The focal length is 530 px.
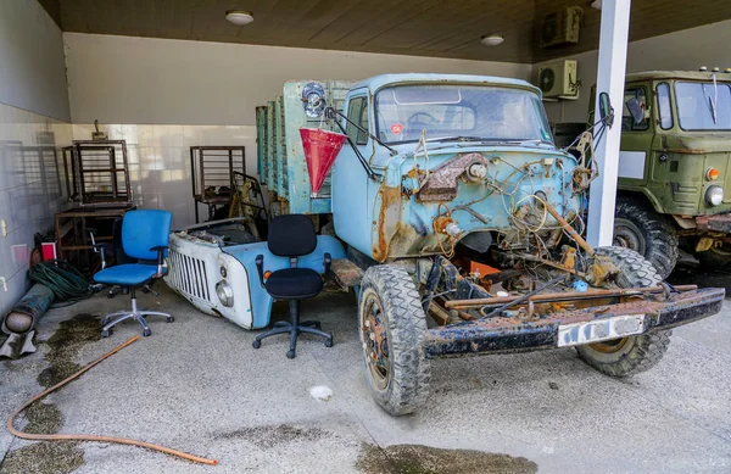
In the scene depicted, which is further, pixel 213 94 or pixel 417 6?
pixel 213 94

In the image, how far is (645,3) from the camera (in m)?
7.36

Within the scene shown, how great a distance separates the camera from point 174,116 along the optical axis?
945 centimetres

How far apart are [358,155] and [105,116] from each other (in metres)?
6.88

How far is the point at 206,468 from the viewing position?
279 cm

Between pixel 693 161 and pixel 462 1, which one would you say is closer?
pixel 693 161

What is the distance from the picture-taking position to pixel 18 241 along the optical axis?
534 cm

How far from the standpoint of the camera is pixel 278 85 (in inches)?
393

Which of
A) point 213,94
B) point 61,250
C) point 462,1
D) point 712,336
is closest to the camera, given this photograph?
point 712,336

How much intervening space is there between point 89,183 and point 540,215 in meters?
7.80

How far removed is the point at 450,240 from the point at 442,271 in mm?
222

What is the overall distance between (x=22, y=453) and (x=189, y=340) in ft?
5.82

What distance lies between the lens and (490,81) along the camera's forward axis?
13.8ft

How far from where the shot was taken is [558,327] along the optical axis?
115 inches

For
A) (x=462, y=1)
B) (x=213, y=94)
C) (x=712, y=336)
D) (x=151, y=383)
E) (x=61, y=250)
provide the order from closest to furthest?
1. (x=151, y=383)
2. (x=712, y=336)
3. (x=61, y=250)
4. (x=462, y=1)
5. (x=213, y=94)

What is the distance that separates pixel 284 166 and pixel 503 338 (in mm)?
3353

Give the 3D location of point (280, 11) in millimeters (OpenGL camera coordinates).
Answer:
(-1216, 3238, -7676)

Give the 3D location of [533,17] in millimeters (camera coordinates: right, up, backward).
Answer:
(2591, 3392, -8266)

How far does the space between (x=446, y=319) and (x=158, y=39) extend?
8.00 m

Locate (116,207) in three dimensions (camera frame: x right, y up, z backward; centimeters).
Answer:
(-310, 36, -666)

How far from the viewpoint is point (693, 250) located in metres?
6.57

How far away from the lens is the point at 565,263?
3.79 m
